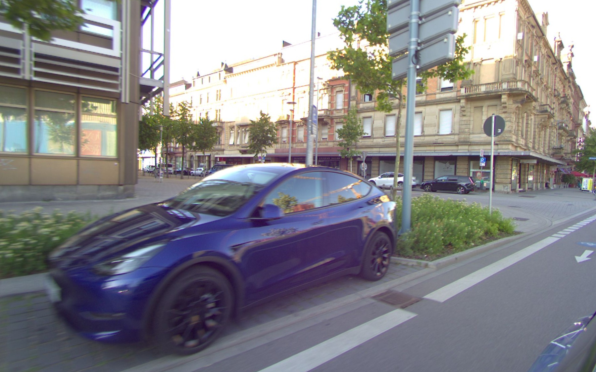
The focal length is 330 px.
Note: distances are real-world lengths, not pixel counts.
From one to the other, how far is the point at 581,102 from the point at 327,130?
62664 millimetres

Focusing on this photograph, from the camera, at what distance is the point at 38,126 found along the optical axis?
35.1ft

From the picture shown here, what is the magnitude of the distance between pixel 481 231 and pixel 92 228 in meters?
7.18

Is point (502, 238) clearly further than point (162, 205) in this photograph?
Yes

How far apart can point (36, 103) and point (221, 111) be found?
45.0 m

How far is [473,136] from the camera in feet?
97.2

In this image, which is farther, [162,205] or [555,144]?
[555,144]

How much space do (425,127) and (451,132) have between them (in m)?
2.56

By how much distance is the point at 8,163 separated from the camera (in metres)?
10.1

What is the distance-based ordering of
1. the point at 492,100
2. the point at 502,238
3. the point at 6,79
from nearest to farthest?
the point at 502,238, the point at 6,79, the point at 492,100

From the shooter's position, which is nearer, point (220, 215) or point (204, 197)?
point (220, 215)

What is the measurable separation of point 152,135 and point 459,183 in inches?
1166

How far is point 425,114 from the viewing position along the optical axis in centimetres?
3246

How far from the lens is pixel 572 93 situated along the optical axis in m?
55.1

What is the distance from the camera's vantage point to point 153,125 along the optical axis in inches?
1351

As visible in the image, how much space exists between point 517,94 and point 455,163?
23.8ft

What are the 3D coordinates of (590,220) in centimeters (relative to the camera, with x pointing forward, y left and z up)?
(1146, -1015, -116)

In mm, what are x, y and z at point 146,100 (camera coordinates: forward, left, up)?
(15106, 7008, 3822)

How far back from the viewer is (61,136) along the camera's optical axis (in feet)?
36.2

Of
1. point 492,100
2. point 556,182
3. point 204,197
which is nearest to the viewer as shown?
point 204,197

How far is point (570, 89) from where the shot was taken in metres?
53.0

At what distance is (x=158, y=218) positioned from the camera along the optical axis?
3.23 metres

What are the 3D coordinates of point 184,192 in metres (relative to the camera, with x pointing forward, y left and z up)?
(4.25, 1.47, -0.08)
